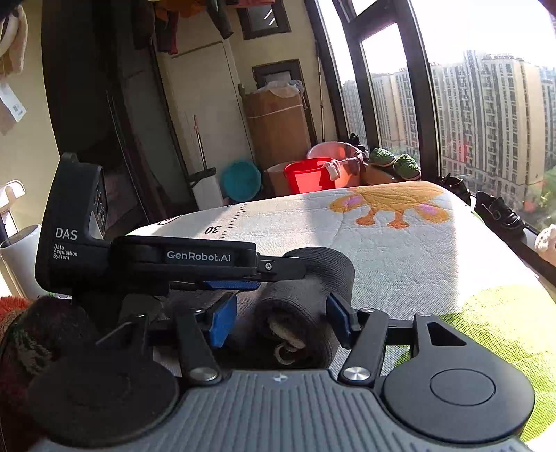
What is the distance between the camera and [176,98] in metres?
2.043

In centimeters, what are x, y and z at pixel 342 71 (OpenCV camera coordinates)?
(56.1, -147.4, 195.3)

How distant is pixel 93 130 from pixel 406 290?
1.910m

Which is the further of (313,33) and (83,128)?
(313,33)

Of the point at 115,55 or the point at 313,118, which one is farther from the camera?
the point at 313,118

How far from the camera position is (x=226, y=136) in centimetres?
223.3

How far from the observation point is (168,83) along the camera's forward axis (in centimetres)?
196.6

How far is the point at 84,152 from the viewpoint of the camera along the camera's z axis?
4.493 ft

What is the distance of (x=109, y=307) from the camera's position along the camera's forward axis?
13.7 cm

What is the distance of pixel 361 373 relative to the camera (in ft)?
0.184

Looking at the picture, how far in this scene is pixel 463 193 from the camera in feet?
2.918

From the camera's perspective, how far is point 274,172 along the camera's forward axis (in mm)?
1896

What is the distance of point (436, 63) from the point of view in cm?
83.5

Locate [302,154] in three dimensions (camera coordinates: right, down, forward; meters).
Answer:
(0.191, -0.693, 2.146)

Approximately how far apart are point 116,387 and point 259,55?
2597 millimetres

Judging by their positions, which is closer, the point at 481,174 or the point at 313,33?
the point at 481,174

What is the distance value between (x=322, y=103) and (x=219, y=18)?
1267 mm

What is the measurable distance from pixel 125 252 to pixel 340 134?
2.494 m

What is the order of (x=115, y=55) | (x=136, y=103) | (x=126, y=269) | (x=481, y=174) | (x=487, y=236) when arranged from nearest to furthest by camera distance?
(x=126, y=269) → (x=487, y=236) → (x=481, y=174) → (x=115, y=55) → (x=136, y=103)

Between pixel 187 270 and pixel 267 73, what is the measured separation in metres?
2.462

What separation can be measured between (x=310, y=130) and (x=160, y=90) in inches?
58.71

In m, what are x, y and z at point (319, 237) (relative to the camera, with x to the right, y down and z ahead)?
(0.055, 0.003, 0.363)

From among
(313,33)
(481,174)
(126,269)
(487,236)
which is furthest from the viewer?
(313,33)
